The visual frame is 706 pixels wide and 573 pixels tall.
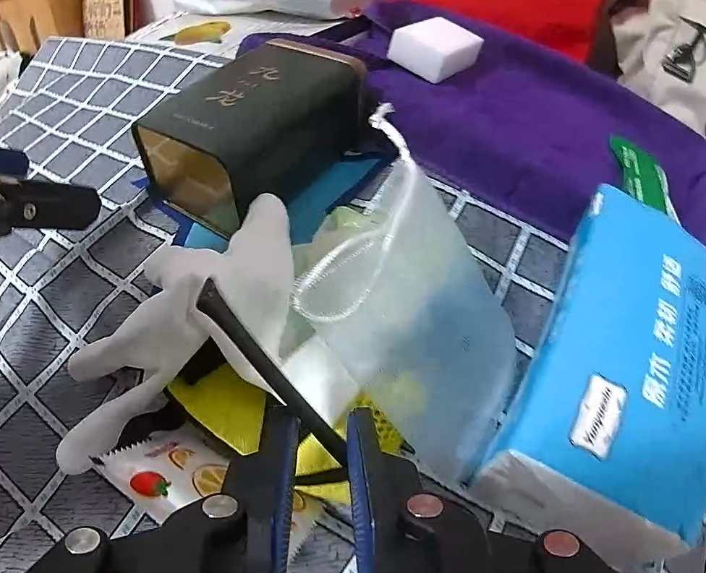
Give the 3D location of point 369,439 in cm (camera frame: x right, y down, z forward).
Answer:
(0.4, 3.6, 10.1)

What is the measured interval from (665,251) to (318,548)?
7.80 inches

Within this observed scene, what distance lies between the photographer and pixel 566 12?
1.097 feet

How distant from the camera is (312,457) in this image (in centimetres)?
14.8

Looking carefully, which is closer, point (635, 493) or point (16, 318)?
point (635, 493)

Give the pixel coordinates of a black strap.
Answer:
(270, 365)

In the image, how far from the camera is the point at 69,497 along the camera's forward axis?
0.149m

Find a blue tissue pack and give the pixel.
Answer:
(639, 365)

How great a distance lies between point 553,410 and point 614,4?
0.477 meters

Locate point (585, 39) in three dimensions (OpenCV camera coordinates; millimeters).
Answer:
(233, -244, 347)

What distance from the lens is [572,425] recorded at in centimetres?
12.5

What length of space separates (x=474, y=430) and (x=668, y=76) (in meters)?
0.375

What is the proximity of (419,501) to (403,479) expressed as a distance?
10 mm

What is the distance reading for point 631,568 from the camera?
13.1 cm

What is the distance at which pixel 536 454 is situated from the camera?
12.2cm

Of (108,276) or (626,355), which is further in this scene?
(108,276)

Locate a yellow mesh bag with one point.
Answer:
[226, 408]

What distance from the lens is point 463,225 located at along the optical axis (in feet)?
0.828

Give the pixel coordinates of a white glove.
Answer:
(197, 278)

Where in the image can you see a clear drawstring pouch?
(407, 285)

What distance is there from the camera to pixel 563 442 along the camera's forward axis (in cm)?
12.3

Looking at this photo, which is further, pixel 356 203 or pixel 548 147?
pixel 548 147
